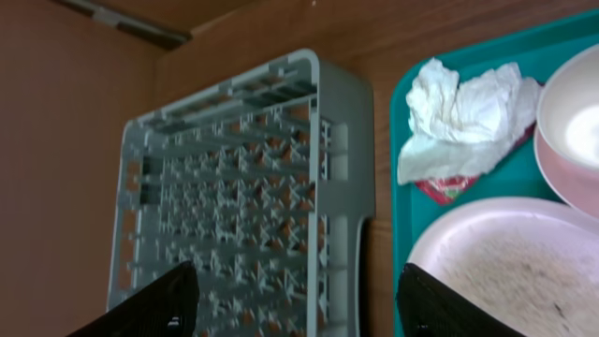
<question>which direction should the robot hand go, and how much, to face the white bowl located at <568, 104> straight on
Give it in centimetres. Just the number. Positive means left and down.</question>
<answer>[-18.9, -2.4]</answer>
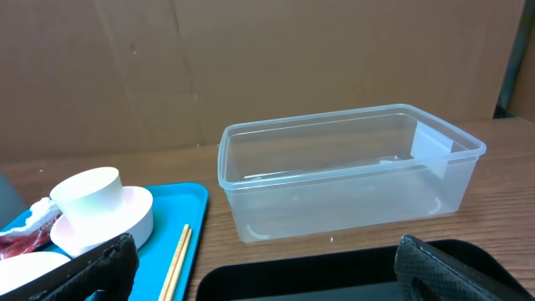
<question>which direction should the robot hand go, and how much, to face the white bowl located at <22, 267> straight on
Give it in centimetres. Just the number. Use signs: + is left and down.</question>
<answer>[29.1, 19.2]</answer>
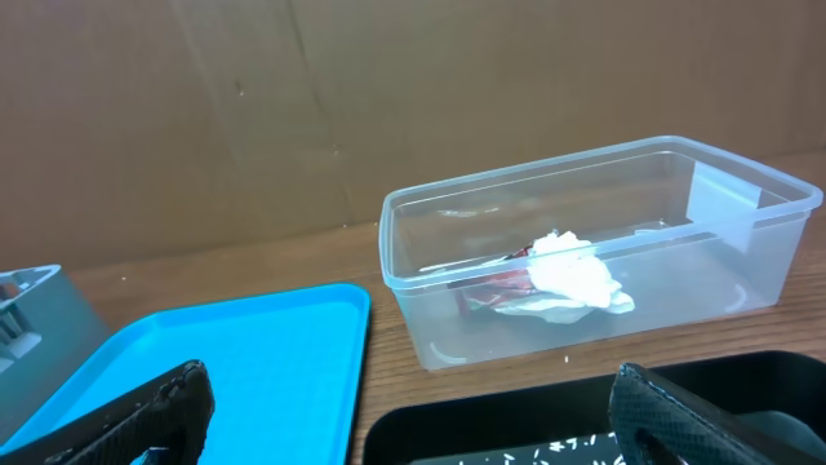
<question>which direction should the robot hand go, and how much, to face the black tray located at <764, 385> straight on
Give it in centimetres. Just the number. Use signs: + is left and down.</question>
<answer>[-21.5, 11.9]</answer>
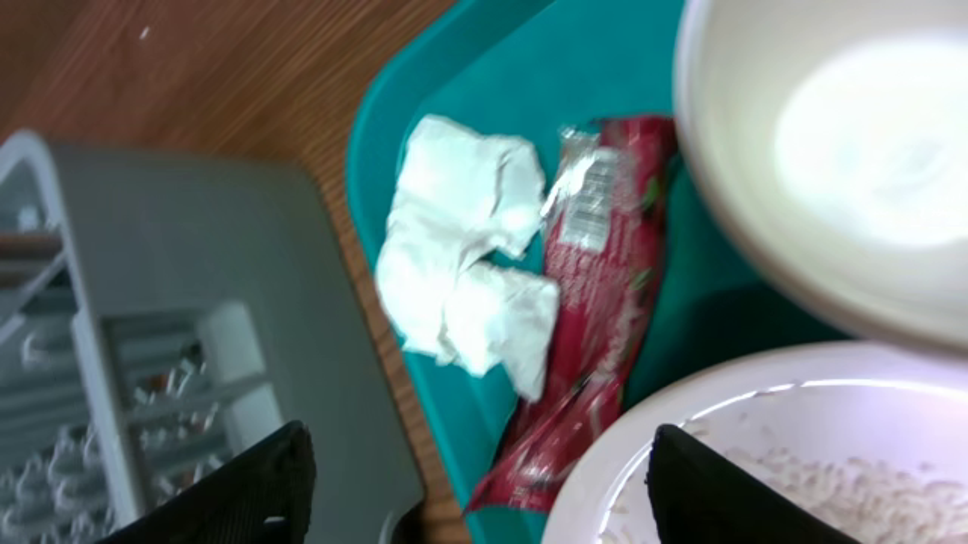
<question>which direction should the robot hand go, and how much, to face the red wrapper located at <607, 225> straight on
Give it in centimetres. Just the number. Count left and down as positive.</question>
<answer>[-3.9, -2.0]</answer>
